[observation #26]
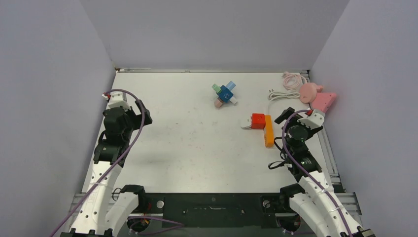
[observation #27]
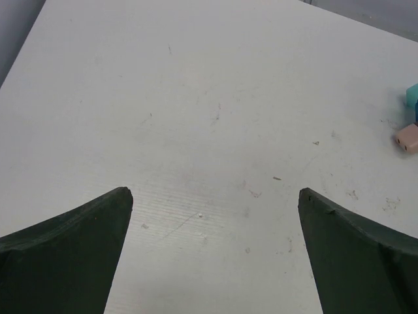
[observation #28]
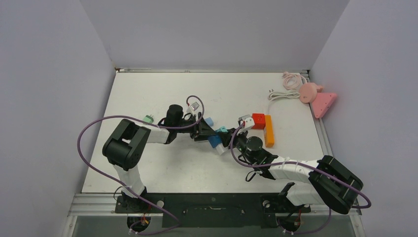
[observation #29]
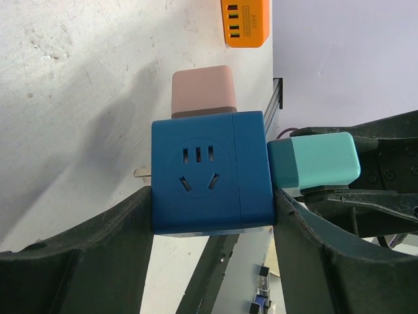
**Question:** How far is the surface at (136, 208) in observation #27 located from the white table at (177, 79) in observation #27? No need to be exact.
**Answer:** Approximately 20 cm

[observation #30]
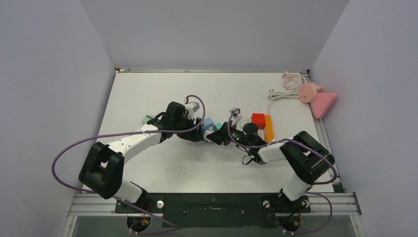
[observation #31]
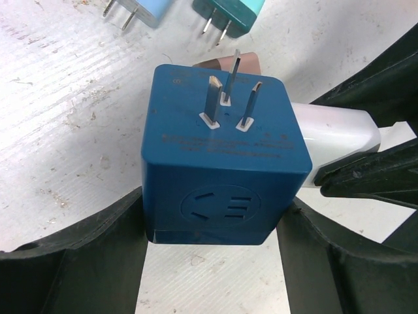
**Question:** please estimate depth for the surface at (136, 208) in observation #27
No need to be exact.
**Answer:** Approximately 36 cm

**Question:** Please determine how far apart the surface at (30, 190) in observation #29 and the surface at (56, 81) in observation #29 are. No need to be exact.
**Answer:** Approximately 6 cm

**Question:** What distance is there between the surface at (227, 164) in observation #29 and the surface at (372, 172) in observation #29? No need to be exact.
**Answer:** Approximately 13 cm

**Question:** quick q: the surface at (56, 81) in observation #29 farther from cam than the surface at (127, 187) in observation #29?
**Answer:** No

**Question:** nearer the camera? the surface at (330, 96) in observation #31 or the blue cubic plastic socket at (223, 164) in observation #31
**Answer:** The blue cubic plastic socket at (223, 164) in observation #31

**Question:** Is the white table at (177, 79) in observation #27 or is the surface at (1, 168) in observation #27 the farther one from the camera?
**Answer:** The white table at (177, 79) in observation #27

